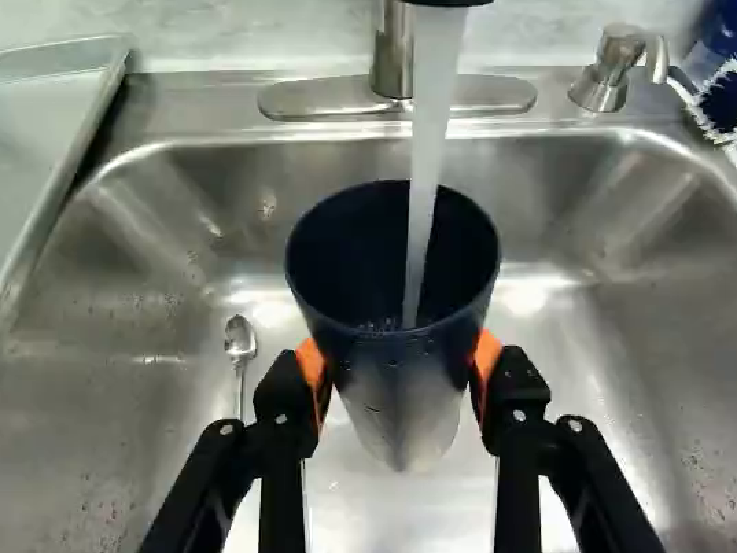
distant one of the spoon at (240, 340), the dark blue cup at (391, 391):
spoon
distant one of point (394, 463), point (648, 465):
point (648, 465)
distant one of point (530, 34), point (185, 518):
point (530, 34)
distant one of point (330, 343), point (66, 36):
point (66, 36)
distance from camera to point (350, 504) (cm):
34
